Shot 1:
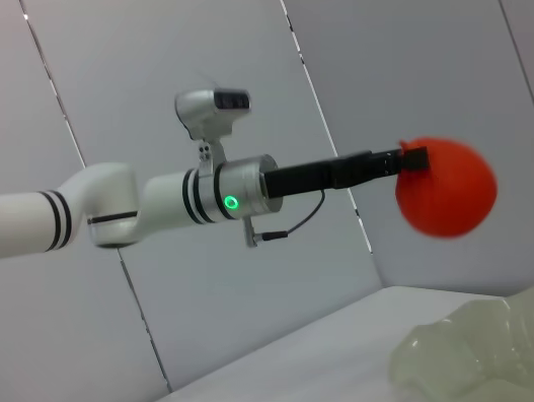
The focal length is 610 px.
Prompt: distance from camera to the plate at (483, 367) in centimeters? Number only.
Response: 59.7

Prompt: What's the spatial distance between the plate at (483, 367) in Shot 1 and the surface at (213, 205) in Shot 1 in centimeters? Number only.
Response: 30.3

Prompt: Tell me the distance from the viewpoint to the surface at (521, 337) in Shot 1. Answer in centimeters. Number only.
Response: 62.4

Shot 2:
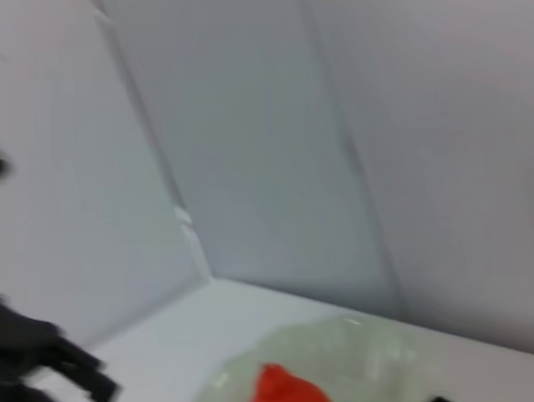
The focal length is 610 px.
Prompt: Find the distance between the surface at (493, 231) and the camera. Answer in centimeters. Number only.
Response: 56.9

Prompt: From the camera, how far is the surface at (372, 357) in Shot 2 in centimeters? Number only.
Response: 61.4

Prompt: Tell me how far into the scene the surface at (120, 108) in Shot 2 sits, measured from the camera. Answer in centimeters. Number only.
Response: 97.9

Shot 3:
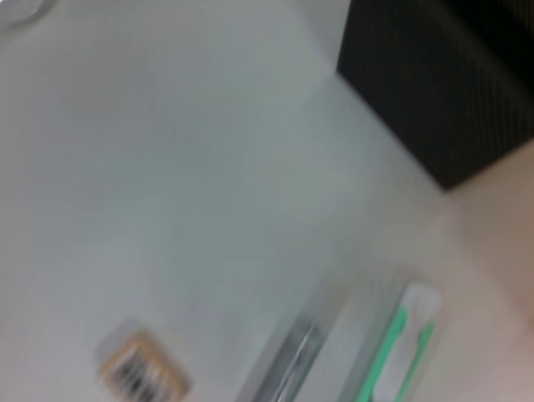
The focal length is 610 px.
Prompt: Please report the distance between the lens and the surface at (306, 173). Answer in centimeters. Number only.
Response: 25.7

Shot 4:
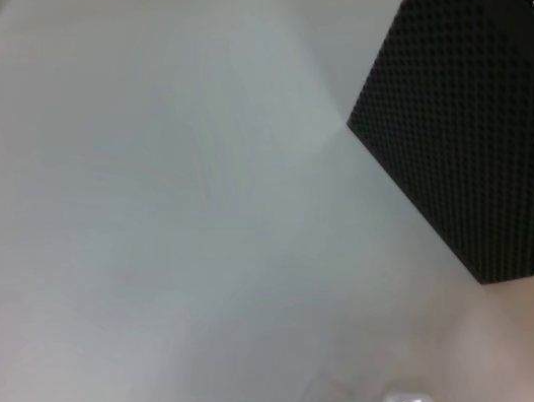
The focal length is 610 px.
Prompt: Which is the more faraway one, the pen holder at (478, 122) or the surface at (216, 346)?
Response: surface at (216, 346)

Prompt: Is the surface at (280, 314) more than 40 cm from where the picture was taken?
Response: no

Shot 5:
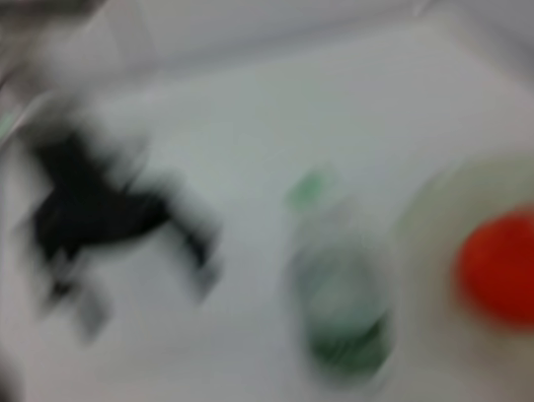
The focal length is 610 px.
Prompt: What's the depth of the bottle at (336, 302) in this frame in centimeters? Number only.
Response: 35.1

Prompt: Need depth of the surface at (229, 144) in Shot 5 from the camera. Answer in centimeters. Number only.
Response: 67.0

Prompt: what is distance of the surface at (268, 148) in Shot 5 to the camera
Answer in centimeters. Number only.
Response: 65.1

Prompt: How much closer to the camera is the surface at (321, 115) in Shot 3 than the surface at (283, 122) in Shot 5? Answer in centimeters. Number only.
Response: 42.6

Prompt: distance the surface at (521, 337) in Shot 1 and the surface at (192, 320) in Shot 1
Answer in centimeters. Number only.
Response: 50.7

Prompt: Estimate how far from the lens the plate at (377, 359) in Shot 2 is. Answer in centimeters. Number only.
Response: 61.3

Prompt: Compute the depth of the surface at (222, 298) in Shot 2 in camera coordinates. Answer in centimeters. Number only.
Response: 92.7

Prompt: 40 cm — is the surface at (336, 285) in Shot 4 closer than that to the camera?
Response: yes

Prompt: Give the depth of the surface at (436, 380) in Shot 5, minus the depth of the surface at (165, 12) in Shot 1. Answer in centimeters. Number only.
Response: -56.7

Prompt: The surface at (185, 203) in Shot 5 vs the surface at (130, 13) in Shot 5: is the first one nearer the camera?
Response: yes

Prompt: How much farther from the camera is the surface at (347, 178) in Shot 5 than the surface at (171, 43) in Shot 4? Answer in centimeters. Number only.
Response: 37.2

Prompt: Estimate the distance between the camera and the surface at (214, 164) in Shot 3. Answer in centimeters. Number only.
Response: 25.8

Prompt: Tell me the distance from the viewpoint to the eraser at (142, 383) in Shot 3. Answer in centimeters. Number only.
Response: 24.4

